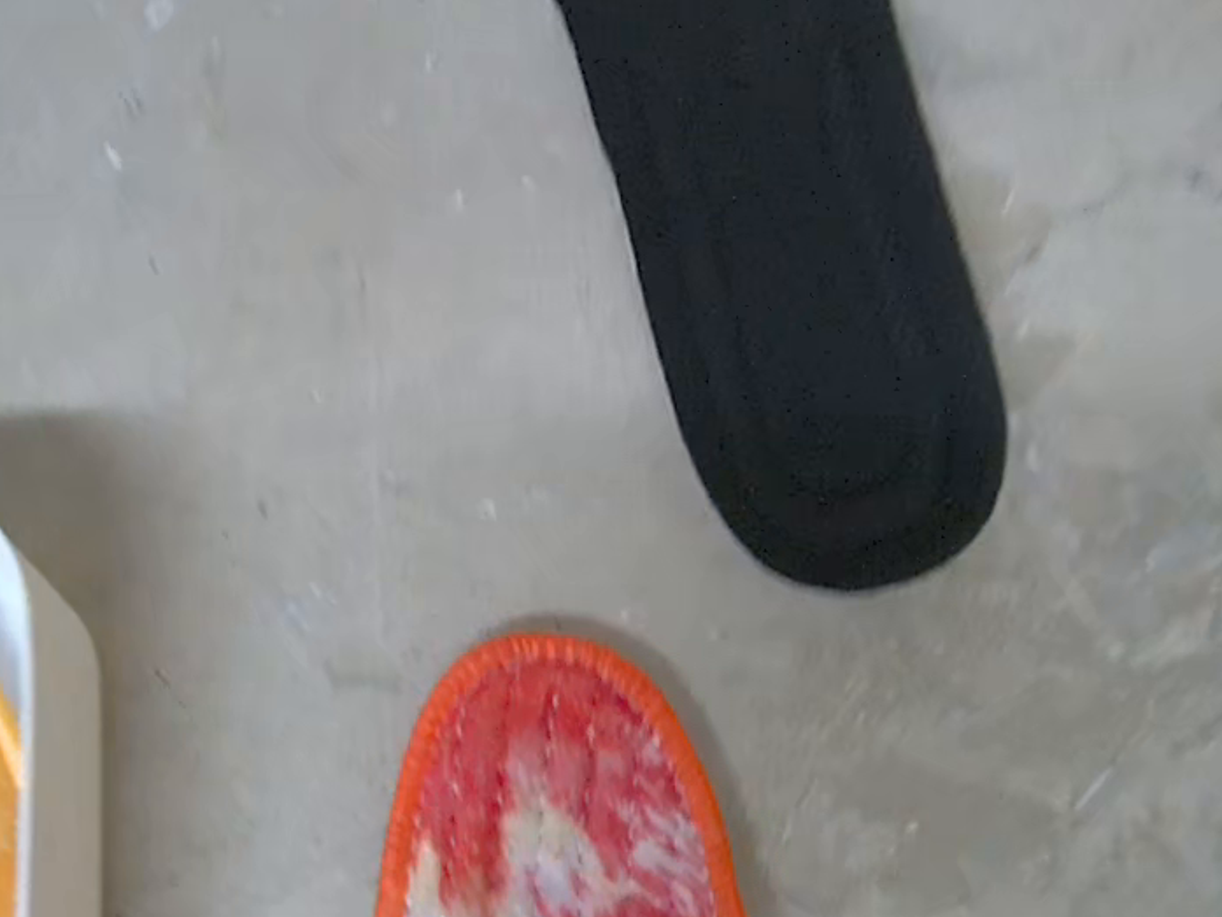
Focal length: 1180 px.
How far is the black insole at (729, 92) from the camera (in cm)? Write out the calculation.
Physical size: about 6.6 cm
Edges: (602, 136), (898, 36)
Size in the image = sqrt((898 - 602)^2 + (136 - 36)^2) = 312 px
Distance from the camera = focal length * physical size / size in the image = 1180 * 6.6 / 312 = 25.0 cm
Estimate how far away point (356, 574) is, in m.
0.240
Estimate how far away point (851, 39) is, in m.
0.253
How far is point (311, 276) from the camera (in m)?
0.255
